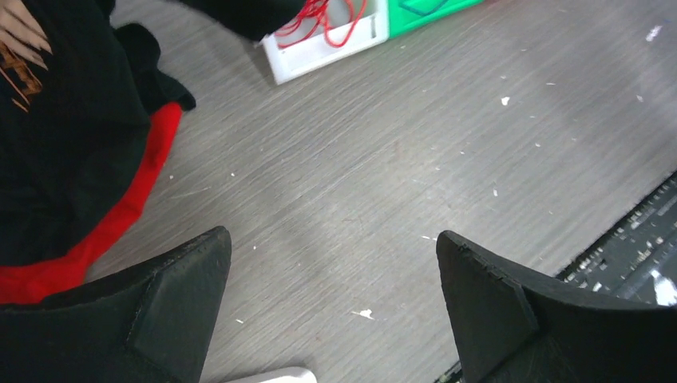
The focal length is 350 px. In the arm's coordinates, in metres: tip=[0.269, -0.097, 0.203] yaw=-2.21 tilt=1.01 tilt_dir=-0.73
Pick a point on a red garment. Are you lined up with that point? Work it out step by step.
Red garment: at (29, 282)
Going straight down, the gripper lands at: (304, 236)
Error right in the picture ≈ -0.216 m
Error up in the picture ≈ -0.037 m
Picture right, in the arm's axes = (cos(yaw), sin(yaw)) = (cos(-2.21), sin(-2.21)) = (-0.597, -0.803)
Picture up, in the arm's axes = (-sin(yaw), cos(yaw)) = (0.803, -0.597)
Move = error right · picture right + error up · picture up = -0.216 · (-0.597, -0.803) + (-0.037) · (0.803, -0.597) = (0.099, 0.196) m
Goal = tip + move = (0.269, -0.097) + (0.099, 0.196) = (0.368, 0.099) m
Length of the move = √(0.099² + 0.196²) = 0.220 m
Lined up (within 0.02 m)? 0.220 ≥ 0.02, so no
